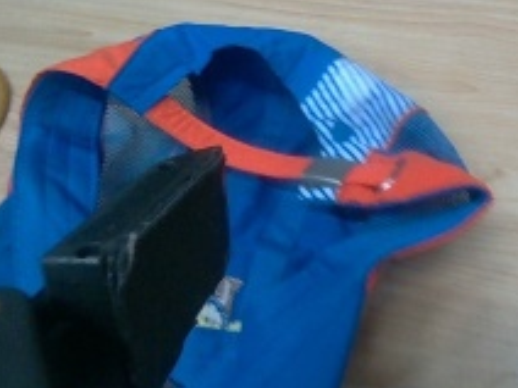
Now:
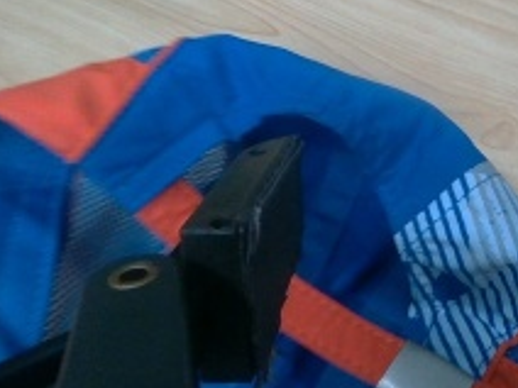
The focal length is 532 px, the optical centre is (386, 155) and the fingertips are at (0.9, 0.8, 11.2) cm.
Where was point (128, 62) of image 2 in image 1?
[128, 42]
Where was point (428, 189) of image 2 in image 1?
[315, 75]
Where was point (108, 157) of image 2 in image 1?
[125, 82]
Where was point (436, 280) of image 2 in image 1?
[331, 125]
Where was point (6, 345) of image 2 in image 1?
[78, 204]
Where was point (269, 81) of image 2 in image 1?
[214, 39]
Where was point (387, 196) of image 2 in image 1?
[293, 85]
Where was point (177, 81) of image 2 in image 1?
[158, 45]
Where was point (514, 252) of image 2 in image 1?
[369, 93]
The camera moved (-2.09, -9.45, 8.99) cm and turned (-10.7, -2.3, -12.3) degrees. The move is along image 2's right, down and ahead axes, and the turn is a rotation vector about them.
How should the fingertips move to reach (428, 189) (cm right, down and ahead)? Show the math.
Same point in image 1: (315, 75)
Lens distortion: small
With the camera's turn undone = (315, 75) rotated by (10.7, 2.3, 12.3) degrees = (364, -41)
Disparity in y = -41 - 189 = -230 px
Pixels from centre = -41 - 155 = -196 px
Depth = (focal length · move down - pixels from centre · move ahead) / disparity = (532 · (-9.45) - (-196) · 8.99) / (-230) = (-5027.4 - (-1762.04)) / (-230) = -3265.36 / (-230) = 14.2 cm
Right of the camera = (x - centre x) · depth / focal length = (428 - 386) · 14.2 / 532 = 1.1 cm
Down from the camera = (y - centre y) · depth / focal length = (189 - 155) · 14.2 / 532 = 0.9 cm
Offset = (right, down, depth) - fingertips = (1.1, 0.9, 14.2) - (0.9, 0.8, 11.2) = (0.2, 0.1, 3.0) cm
Between the fingers? no
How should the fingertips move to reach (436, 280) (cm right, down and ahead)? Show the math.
Same point in image 1: (331, 125)
Lens distortion: small
With the camera's turn undone = (331, 125) rotated by (10.7, 2.3, 12.3) degrees = (370, 15)
Disparity in y = 15 - 280 = -265 px
Pixels from centre = 15 - 155 = -140 px
Depth = (focal length · move down - pixels from centre · move ahead) / disparity = (532 · (-9.45) - (-140) · 8.99) / (-265) = (-5027.4 - (-1258.6)) / (-265) = -3768.8 / (-265) = 14.2 cm
Right of the camera = (x - centre x) · depth / focal length = (436 - 386) · 14.2 / 532 = 1.3 cm
Down from the camera = (y - centre y) · depth / focal length = (280 - 155) · 14.2 / 532 = 3.3 cm
Offset = (right, down, depth) - fingertips = (1.3, 3.3, 14.2) - (0.9, 0.8, 11.2) = (0.4, 2.5, 3.0) cm
Between the fingers? no
